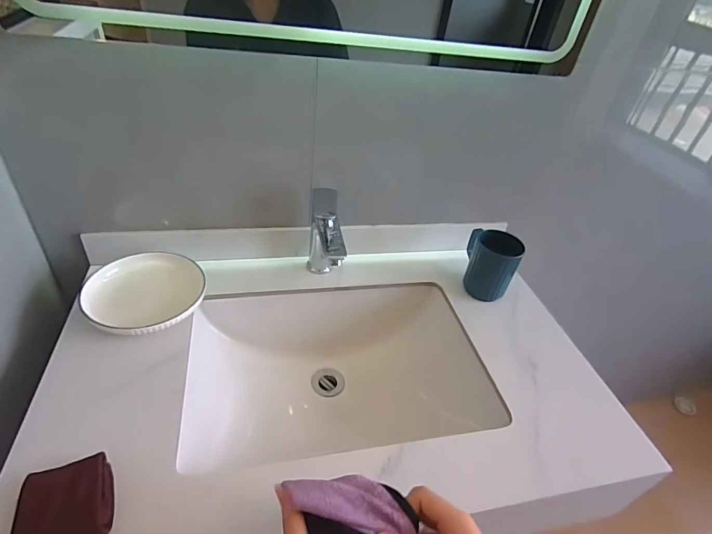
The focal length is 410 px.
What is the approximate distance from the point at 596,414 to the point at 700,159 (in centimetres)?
240.0

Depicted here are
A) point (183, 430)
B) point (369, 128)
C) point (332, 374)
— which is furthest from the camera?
point (369, 128)

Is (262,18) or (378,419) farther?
(262,18)

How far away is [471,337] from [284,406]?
32.8cm

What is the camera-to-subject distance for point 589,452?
21.35 inches

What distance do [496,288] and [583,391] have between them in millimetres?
213

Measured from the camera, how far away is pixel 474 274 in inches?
29.62

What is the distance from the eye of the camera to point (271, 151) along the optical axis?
0.825 metres

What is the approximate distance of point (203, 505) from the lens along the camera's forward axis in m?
0.462

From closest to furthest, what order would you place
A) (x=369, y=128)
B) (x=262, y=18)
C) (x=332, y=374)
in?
(x=332, y=374) < (x=369, y=128) < (x=262, y=18)

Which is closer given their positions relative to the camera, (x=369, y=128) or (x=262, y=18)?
(x=369, y=128)

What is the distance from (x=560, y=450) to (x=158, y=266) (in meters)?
0.655

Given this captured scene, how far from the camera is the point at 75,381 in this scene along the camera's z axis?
0.541 m

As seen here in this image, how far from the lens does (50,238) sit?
2.216 feet

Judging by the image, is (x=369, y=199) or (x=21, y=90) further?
(x=369, y=199)

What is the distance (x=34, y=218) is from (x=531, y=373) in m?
0.817

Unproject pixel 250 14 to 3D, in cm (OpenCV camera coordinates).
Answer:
(-31.5, -75.2, 121.8)

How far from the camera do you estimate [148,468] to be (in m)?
0.472

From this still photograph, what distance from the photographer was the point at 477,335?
27.14 inches

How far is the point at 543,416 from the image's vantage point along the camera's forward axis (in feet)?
1.900

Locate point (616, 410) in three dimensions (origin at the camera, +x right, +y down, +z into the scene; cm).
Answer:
(38.2, 21.1, 60.0)

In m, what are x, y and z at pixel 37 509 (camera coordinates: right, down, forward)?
(-0.310, 0.235, 0.398)

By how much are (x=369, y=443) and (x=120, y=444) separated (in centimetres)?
31.7
